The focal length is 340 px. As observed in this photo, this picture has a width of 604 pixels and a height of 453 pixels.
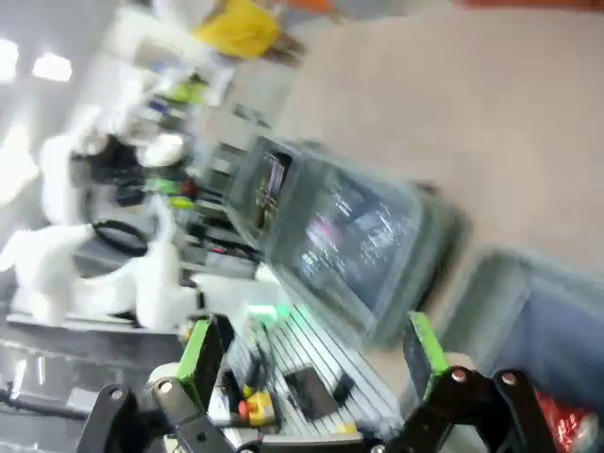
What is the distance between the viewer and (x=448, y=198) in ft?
1.432

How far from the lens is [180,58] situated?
4.395 m

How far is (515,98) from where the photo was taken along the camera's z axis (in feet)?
1.198

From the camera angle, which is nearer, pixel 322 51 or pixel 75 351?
pixel 322 51

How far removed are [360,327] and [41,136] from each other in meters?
4.279

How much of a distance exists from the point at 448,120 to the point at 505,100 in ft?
0.321

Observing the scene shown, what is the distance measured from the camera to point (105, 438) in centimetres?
6.9

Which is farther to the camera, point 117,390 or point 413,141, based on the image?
point 413,141

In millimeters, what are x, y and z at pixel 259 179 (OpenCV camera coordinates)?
(-117, -145, 912)

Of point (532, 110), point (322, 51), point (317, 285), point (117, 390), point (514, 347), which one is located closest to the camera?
point (117, 390)

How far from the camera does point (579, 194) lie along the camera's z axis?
0.280 metres

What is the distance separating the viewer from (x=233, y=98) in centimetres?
219.2

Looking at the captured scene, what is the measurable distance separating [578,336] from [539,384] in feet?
0.214

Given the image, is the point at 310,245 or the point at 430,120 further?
the point at 310,245

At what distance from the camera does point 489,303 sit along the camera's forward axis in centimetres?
33.6

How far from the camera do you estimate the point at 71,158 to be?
450 millimetres

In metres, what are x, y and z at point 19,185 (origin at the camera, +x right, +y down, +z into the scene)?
(-3.110, -0.527, 2.818)

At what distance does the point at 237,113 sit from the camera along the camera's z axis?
223.8 cm

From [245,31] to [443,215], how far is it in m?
2.171

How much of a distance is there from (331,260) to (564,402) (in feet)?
1.443

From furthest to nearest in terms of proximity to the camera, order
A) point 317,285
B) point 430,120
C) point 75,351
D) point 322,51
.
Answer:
point 75,351
point 322,51
point 317,285
point 430,120

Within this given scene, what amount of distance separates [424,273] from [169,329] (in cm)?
69.8

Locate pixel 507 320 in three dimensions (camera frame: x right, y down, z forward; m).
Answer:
(0.225, 0.096, 0.322)
